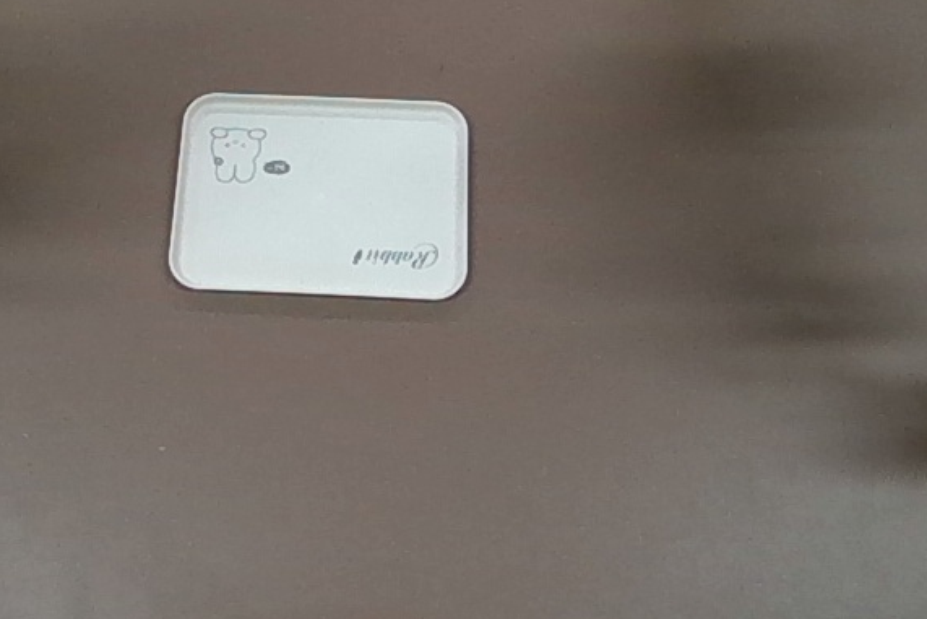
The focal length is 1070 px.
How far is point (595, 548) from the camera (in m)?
1.00
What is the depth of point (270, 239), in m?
1.12
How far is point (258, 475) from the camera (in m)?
1.03
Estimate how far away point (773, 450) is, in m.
1.03
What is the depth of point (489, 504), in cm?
101.6
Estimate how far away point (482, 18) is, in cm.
120.3
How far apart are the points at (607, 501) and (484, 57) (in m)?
0.48
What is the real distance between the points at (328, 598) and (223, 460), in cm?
16.2
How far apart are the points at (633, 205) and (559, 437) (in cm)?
25.7
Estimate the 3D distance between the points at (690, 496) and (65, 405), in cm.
61.1
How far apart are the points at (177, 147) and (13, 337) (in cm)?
26.0
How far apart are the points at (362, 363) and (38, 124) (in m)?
0.44
